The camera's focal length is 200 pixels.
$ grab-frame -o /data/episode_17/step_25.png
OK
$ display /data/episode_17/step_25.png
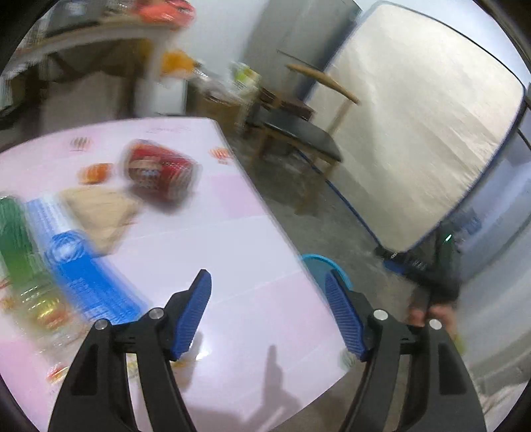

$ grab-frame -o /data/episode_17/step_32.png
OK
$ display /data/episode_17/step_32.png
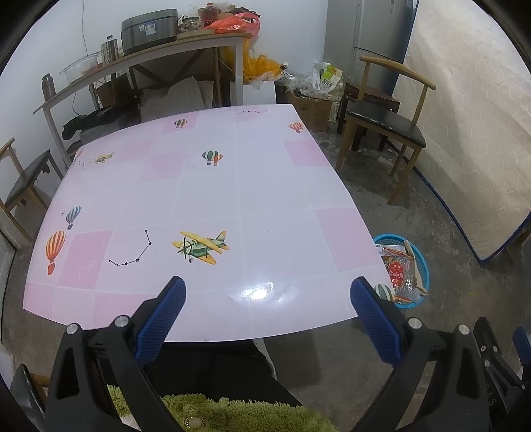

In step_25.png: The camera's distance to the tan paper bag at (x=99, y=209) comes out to 18.7 centimeters.
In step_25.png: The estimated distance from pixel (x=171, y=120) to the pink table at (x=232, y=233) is 34.2 centimeters.
